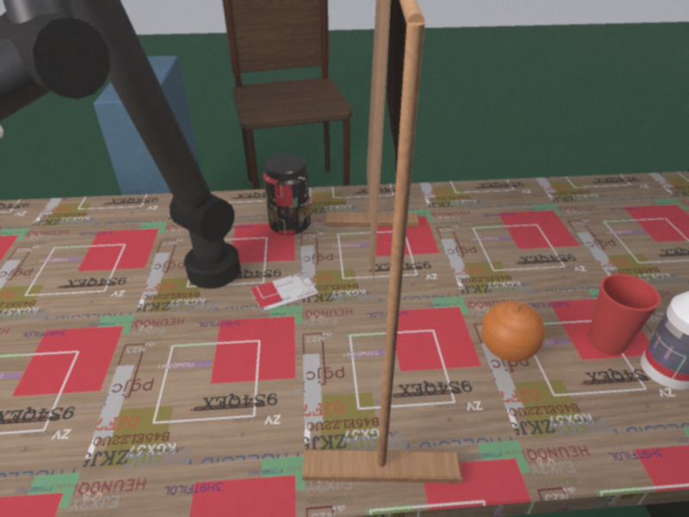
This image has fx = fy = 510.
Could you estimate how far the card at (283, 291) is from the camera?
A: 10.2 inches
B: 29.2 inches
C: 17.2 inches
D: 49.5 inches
B: 29.2 inches
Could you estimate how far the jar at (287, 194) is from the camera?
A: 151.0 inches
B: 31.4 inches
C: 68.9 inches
B: 31.4 inches
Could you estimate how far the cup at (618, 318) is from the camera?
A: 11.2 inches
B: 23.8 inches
B: 23.8 inches
